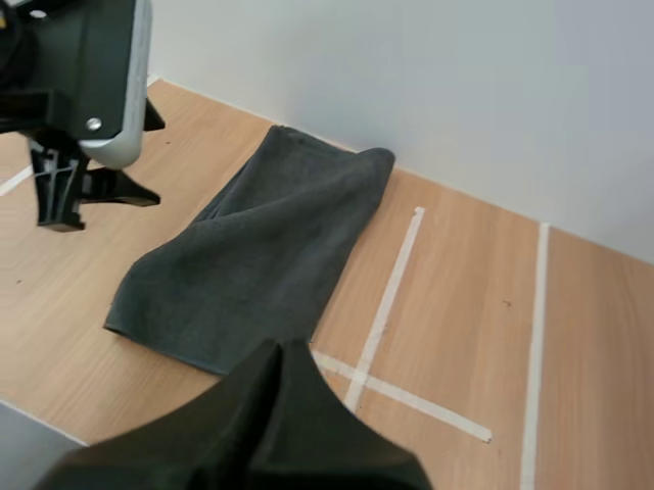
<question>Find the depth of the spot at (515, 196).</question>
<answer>518 mm.</answer>
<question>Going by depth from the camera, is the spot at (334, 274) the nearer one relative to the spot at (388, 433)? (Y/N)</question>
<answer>N.</answer>
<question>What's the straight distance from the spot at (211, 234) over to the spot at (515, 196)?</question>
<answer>387 mm.</answer>
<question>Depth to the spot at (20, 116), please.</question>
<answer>202 mm.</answer>
